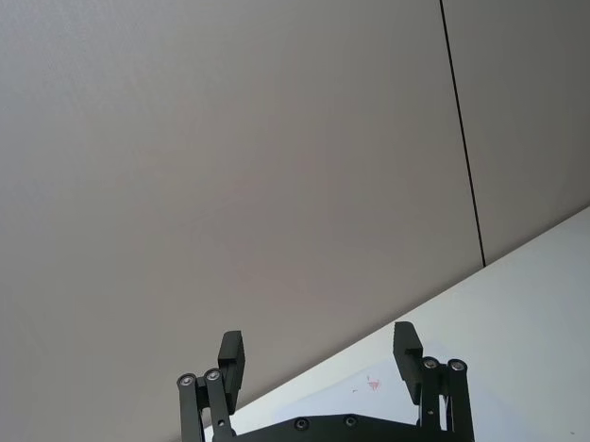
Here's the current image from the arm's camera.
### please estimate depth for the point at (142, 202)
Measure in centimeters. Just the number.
36

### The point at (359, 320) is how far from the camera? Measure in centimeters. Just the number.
51

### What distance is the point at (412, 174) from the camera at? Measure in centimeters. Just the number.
50

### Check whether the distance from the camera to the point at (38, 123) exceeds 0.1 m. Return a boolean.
True

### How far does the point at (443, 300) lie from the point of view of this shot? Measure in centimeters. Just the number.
44

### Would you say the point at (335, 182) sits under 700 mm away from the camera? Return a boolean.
True

